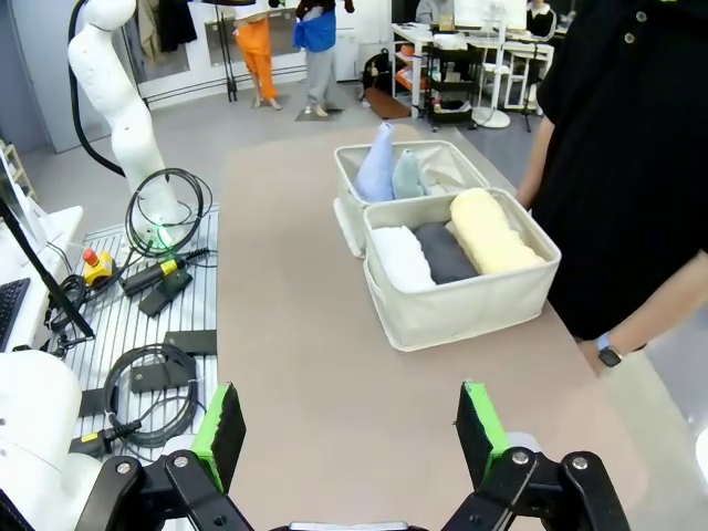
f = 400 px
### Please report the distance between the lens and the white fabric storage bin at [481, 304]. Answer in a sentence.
The image puts the white fabric storage bin at [481, 304] at a depth of 58.4 centimetres.

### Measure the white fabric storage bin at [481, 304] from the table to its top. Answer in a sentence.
The white fabric storage bin at [481, 304] stands 13.2 centimetres high.

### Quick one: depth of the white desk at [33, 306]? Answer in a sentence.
In this image, the depth of the white desk at [33, 306] is roughly 82.1 centimetres.

